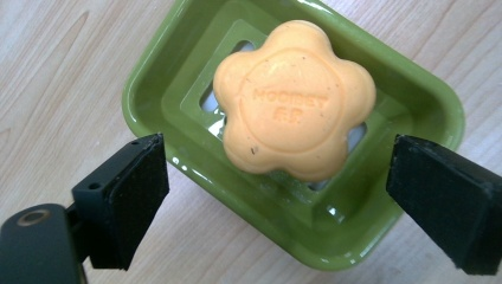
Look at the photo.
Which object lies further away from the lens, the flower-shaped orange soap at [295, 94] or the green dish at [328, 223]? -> the green dish
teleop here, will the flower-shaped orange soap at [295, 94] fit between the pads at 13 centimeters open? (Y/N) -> Y
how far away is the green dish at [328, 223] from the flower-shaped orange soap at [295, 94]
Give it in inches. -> 3 inches
